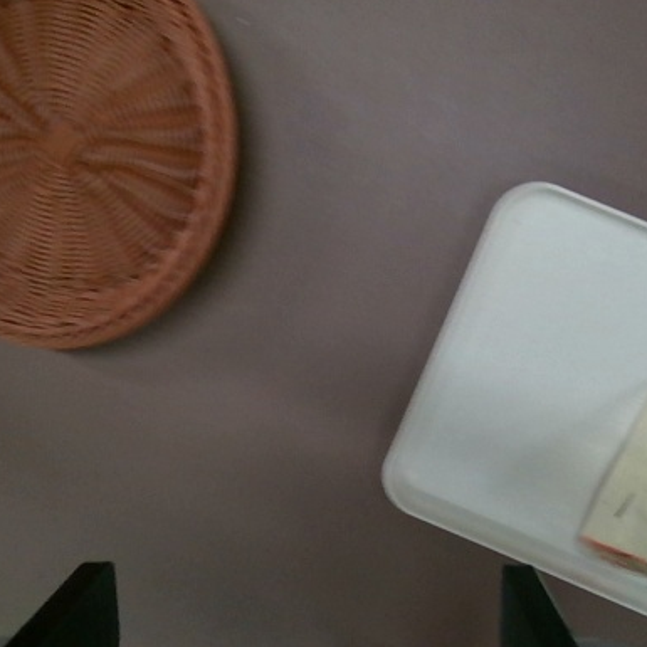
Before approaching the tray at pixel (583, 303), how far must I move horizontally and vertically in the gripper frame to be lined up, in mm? right by 172; up by 43
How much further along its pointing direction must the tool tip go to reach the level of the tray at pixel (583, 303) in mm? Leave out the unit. 312
